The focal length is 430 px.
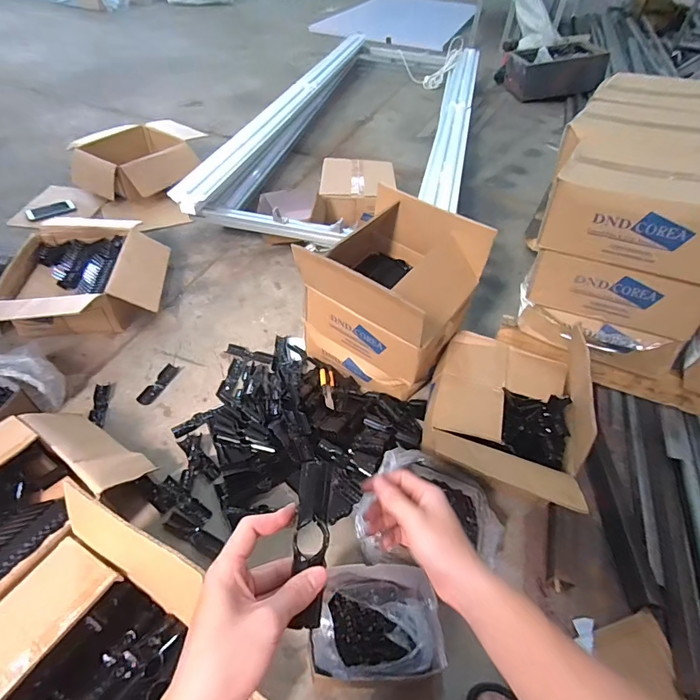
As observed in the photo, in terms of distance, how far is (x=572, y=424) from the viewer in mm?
881

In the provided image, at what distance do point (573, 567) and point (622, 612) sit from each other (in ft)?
0.319

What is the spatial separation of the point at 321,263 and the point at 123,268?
60.2 centimetres

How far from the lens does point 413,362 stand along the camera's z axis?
88.7cm

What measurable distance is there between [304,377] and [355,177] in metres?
0.879

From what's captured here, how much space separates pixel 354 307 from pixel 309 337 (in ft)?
0.800

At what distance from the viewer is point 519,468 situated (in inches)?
29.87

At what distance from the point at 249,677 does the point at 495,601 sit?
0.719 ft

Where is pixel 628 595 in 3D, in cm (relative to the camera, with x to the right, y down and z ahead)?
(51.0, 45.0, 78.7)

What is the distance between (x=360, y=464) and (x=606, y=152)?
86.4 centimetres

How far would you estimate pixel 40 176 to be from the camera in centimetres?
183.8

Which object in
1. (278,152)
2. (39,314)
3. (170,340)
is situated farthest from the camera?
(278,152)

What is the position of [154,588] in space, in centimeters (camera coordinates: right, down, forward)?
(-29.5, 35.9, 64.7)

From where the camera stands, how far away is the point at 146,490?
2.848ft

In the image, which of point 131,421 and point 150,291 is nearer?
point 131,421

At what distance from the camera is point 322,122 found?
2317mm

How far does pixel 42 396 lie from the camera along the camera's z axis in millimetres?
964

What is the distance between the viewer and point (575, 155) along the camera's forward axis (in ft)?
2.673

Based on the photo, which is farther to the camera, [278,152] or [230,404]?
[278,152]

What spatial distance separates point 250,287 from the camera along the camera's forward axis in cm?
132.1

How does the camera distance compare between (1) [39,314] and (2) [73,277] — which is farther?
(2) [73,277]

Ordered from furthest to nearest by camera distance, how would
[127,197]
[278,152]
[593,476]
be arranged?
[278,152], [127,197], [593,476]

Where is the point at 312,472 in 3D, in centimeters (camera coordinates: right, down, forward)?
(-3.4, 11.2, 39.1)
